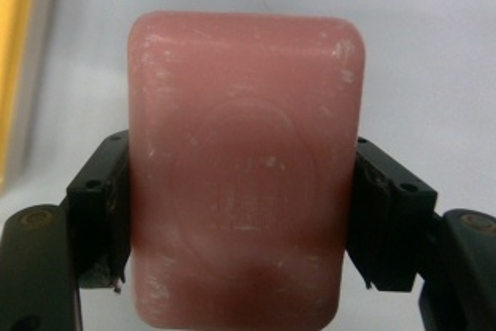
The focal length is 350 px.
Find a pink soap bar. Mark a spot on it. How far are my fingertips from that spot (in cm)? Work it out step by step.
Where the fingertips would meet: at (225, 159), depth ≈ 11.2 cm
Pink soap bar: at (247, 80), depth ≈ 6.2 cm
Forward = object depth - fingertip depth = 6.2 - 11.2 = -5.0 cm
Right of the fingertips ≈ 0.0 cm
Down from the fingertips ≈ -1.7 cm
Distance = sqrt(forward^2 + right^2 + down^2) = sqrt((-5.0)^2 + 0.0^2 + (-1.7)^2) = 5.3 cm
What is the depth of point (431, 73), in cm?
17.6
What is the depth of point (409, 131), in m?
0.180
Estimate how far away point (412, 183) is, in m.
0.070
